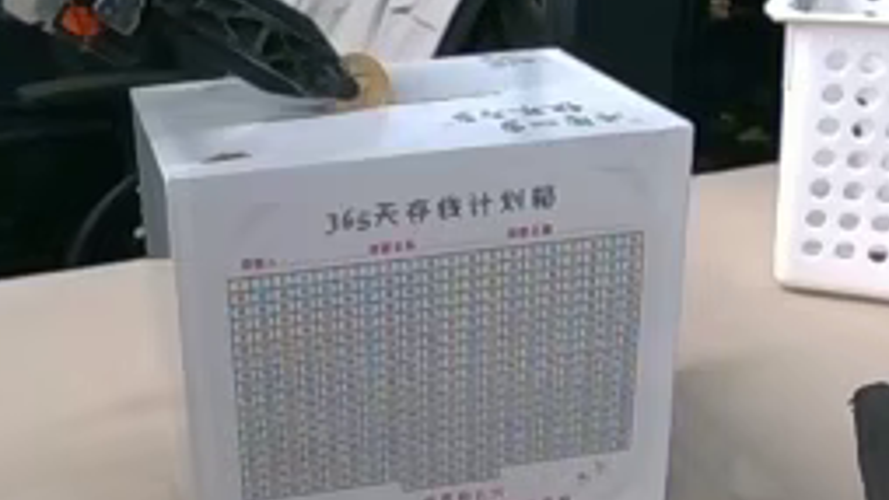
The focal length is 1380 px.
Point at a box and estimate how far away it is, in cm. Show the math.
Pixel: (432, 284)
Opposite edges: (181, 342), (680, 271)
Size in pixels = √((680 - 181)² + (342 - 271)²) = 504 px
Physical size ≈ 15.3 cm
Depth = focal length × physical size / size in pixels = 1380 × 15.3 / 504 = 41.9 cm
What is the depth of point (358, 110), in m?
0.45
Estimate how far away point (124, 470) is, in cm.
53.6
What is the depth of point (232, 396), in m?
0.43
